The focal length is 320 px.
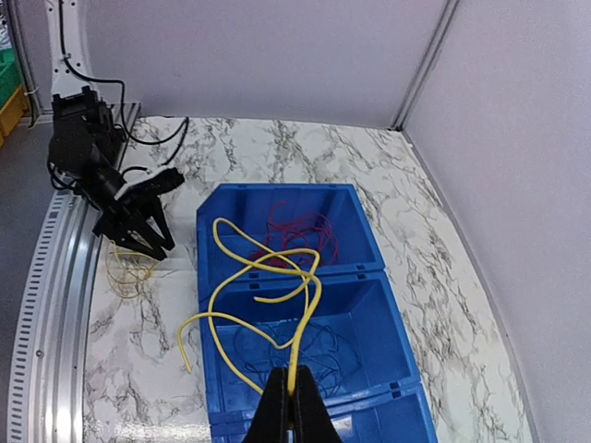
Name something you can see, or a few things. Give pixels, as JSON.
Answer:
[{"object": "yellow cable", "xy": [268, 263]}]

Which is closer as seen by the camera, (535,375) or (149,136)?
(535,375)

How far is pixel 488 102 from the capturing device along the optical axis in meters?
0.554

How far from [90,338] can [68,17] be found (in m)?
0.450

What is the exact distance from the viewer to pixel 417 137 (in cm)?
82.1

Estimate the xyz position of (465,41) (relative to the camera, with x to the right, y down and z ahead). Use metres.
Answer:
(0.421, -0.419, 0.592)

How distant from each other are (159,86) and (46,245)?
18.19 inches

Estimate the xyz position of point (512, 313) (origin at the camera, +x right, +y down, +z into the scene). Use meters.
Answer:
(0.441, 0.185, 0.499)

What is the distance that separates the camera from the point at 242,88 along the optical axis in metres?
0.747

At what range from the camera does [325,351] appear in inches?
16.83

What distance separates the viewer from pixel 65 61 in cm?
32.5

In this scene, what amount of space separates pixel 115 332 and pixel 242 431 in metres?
0.240

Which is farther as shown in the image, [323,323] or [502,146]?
[502,146]

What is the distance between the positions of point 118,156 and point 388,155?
626 mm

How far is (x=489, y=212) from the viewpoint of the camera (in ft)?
1.885

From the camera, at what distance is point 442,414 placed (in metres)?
0.386

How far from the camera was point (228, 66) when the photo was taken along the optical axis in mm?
693

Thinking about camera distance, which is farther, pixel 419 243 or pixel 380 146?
pixel 380 146
